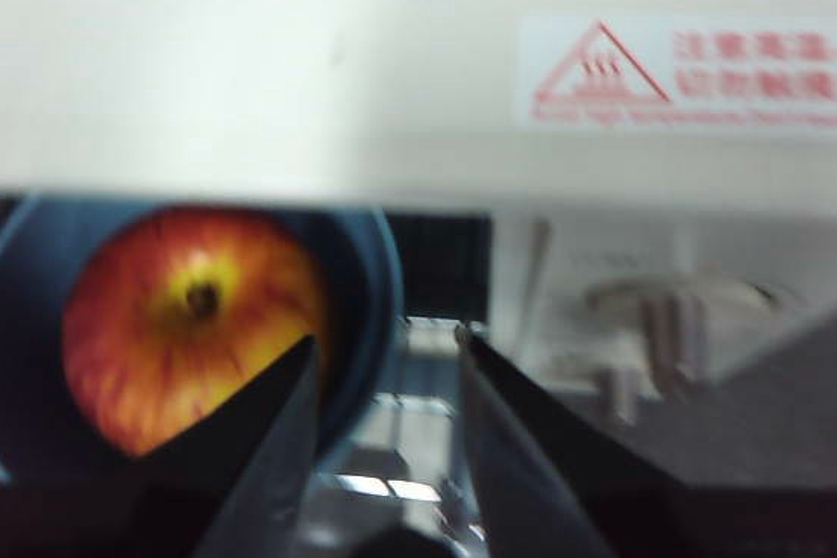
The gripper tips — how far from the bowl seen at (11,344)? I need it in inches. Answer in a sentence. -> Distance from the claw tips to the bowl seen at (11,344) is estimated at 4.9 in.
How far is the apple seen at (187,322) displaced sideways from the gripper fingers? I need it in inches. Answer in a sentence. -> In the left-right direction, the apple seen at (187,322) is displaced from the claw by 2.0 in to the left.
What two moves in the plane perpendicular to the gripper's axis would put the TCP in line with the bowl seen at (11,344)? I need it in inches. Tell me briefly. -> Go 4.2 in to the left and 1.2 in down.
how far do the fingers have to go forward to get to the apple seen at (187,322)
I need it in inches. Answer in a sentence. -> Ignoring sideways offset, the apple seen at (187,322) is ahead of the fingertips along the gripper's axis by 1.4 in.
